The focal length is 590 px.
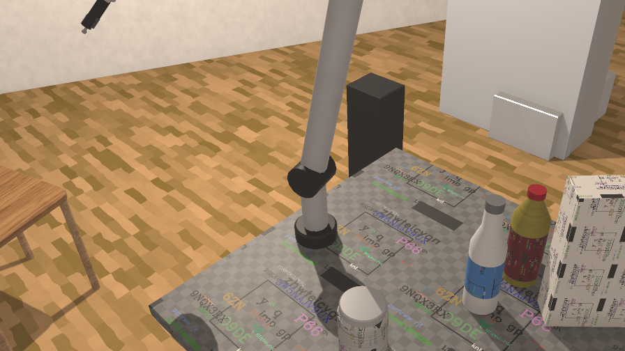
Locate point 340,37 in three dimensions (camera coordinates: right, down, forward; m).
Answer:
(0.043, -0.211, 0.895)

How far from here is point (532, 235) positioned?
0.996m

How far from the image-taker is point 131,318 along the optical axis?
6.983 ft

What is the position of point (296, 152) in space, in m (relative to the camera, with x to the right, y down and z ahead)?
(-0.079, -0.117, 2.956)

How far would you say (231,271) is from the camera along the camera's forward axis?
114.6cm

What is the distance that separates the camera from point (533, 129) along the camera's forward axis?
2746 millimetres

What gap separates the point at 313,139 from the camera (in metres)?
1.036

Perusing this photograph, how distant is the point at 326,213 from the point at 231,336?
304 millimetres

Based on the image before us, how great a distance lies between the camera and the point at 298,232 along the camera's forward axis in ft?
3.860

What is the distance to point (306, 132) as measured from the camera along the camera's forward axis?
1046mm

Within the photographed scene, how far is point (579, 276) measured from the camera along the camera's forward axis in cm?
92.3

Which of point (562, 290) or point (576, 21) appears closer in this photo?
point (562, 290)

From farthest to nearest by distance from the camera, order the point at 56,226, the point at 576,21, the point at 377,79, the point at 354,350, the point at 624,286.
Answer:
1. the point at 56,226
2. the point at 576,21
3. the point at 377,79
4. the point at 624,286
5. the point at 354,350

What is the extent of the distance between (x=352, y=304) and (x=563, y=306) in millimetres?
368

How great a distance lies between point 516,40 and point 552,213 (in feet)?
2.636

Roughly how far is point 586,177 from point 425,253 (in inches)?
14.50

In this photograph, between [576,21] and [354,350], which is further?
[576,21]

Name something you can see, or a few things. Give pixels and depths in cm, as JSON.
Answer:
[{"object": "bottle", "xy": [486, 260], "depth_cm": 94.9}, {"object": "jar", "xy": [363, 320], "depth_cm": 83.5}]
